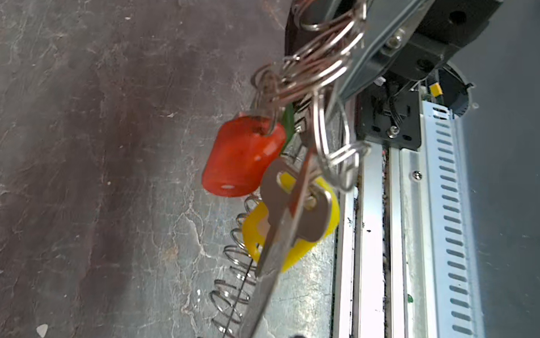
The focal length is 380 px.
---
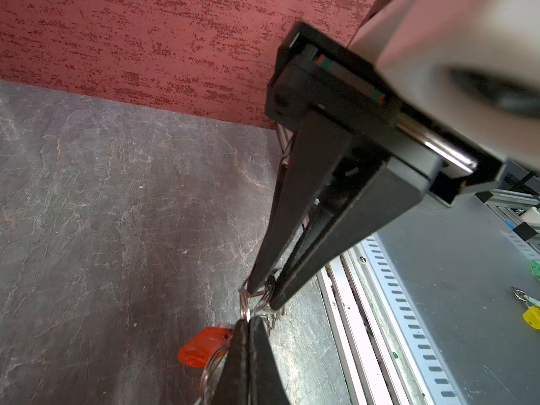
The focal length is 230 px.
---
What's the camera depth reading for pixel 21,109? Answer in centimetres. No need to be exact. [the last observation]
40 cm

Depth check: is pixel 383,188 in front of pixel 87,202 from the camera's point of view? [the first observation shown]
no

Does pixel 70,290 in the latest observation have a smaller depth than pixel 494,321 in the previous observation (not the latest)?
yes

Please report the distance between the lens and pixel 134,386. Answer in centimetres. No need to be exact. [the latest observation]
19 cm

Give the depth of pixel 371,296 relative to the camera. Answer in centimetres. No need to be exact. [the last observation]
33 cm

